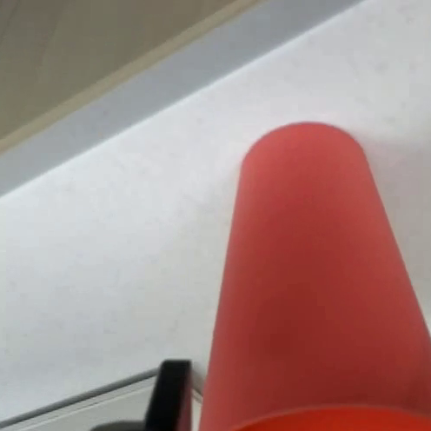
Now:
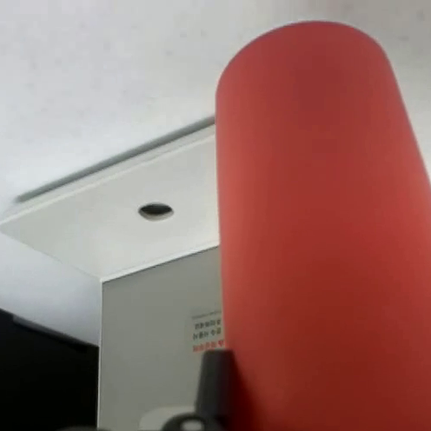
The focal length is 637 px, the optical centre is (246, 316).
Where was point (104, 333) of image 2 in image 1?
out of view
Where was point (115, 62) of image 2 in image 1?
[68, 335]
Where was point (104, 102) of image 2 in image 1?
[62, 359]
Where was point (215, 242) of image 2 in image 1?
out of view
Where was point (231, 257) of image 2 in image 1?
out of view
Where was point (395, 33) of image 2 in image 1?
hidden
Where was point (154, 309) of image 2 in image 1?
out of view
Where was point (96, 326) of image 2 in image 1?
out of view
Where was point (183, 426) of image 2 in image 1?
on the gripper
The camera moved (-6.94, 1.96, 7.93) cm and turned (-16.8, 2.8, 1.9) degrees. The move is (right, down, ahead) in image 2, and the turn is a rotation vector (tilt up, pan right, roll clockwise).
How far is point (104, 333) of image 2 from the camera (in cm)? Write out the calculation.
Same point in image 1: out of view, so can't triangulate
Estimated depth ≈ 45.2 cm
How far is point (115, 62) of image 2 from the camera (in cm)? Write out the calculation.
Same point in image 1: (68, 335)
Lens distortion: small
Corrected for the turn = (68, 335) rotated by (16.8, -2.8, -1.9) degrees = (25, 150)
Disparity in x = 25 - 115 = -90 px
Pixels from centre = 25 - 246 = -221 px
Depth = (focal length × move right - pixels from centre × move ahead) / disparity = (637 × (-6.94) - (-221) × 7.93) / (-90) = (-4420.78 - (-1752.53)) / (-90) = -2668.25 / (-90) = 29.6 cm
